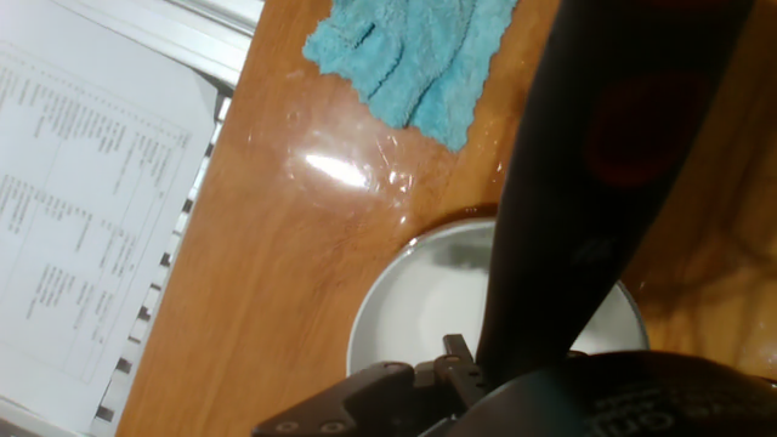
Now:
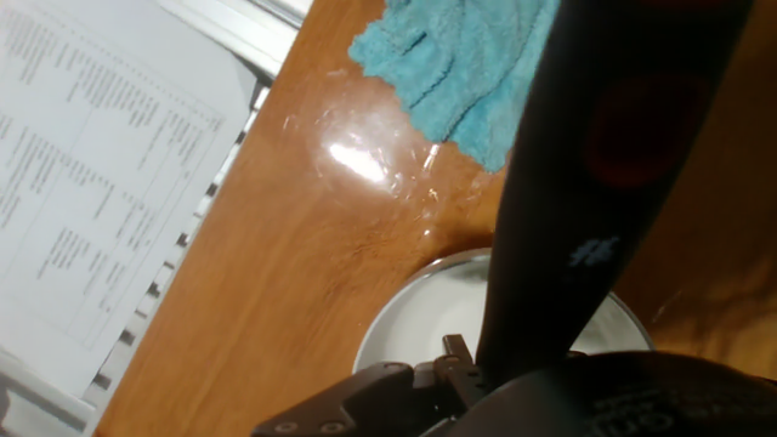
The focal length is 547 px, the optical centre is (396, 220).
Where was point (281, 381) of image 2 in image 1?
[280, 386]
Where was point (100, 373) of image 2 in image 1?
[101, 406]
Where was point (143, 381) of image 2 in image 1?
[145, 406]
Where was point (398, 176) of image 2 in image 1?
[367, 167]
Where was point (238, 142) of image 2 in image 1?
[207, 155]
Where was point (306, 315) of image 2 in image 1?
[296, 316]
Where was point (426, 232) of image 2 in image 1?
[402, 219]
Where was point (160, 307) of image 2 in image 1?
[153, 330]
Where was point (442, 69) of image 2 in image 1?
[394, 57]
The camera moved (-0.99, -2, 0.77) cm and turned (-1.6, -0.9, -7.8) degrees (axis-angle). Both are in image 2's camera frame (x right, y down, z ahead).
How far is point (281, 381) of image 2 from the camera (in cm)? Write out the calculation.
In image 1: (280, 386)
Lens distortion: small
With the camera's turn undone = (280, 386) rotated by (1.6, 0.9, 7.8) degrees = (270, 353)
Disparity in y = 353 - 381 = -28 px
Pixels from centre = 353 - 220 = 133 px
Depth = (focal length * move down - pixels from centre * move ahead) / disparity = (547 * (-2) - 133 * 0.77) / (-28) = (-1094 - 102.41) / (-28) = -1196.41 / (-28) = 42.7 cm
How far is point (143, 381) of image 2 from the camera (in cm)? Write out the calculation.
In image 1: (145, 406)
Lens distortion: small
With the camera's turn undone = (145, 406) rotated by (1.6, 0.9, 7.8) degrees = (136, 353)
Disparity in y = 353 - 381 = -28 px
Pixels from centre = 353 - 220 = 133 px
Depth = (focal length * move down - pixels from centre * move ahead) / disparity = (547 * (-2) - 133 * 0.77) / (-28) = (-1094 - 102.41) / (-28) = -1196.41 / (-28) = 42.7 cm
